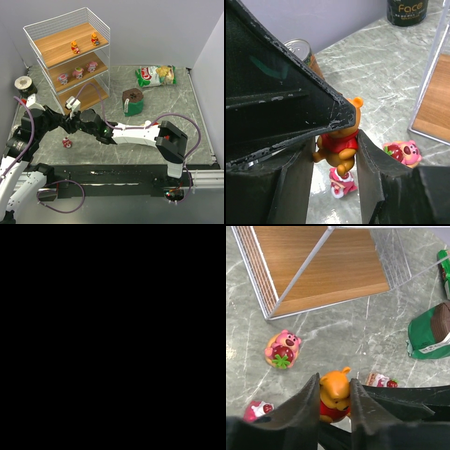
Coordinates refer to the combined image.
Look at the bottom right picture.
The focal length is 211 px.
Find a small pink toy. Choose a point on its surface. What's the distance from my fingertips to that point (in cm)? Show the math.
Where the fingertips would meet: pixel (337, 381), depth ≈ 14.9 cm
Small pink toy: pixel (256, 410), depth ≈ 27.8 cm
Ahead = object depth − fingertip depth = 27.8 − 14.9 = 12.9 cm
Right of the fingertips ≈ -11.3 cm
Down from the fingertips ≈ 5.4 cm
Distance = √(ahead² + right² + down²) = √(12.9² + (-11.3)² + 5.4²) = 18.0 cm
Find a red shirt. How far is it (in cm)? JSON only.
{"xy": [328, 411], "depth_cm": 15.0}
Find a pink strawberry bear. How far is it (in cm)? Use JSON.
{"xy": [282, 349], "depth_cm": 31.2}
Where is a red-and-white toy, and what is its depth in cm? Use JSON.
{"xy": [382, 381], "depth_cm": 41.2}
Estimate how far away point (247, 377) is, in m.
0.329
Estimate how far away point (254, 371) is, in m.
0.335
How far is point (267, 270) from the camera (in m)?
0.282
